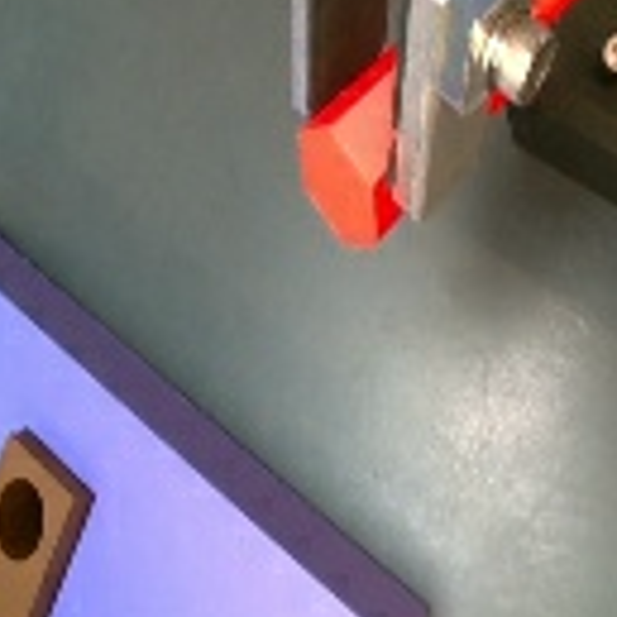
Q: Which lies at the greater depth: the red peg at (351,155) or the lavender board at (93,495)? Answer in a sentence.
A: The more distant is the lavender board.
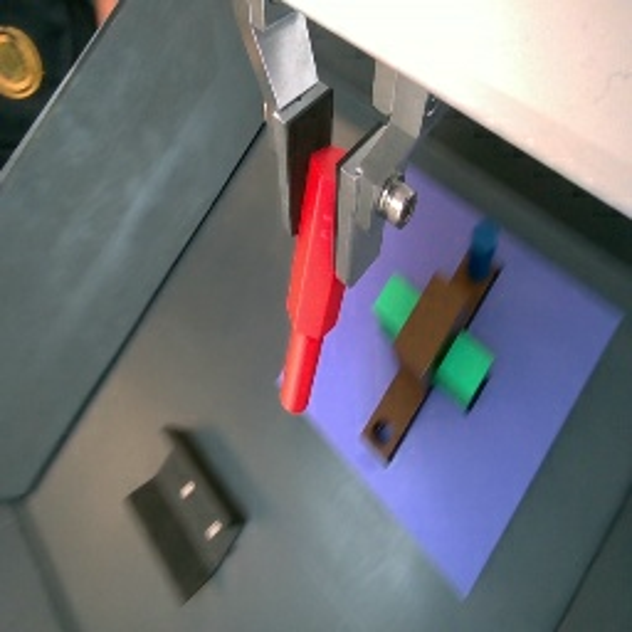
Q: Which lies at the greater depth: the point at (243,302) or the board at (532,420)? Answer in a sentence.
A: The more distant is the point at (243,302).
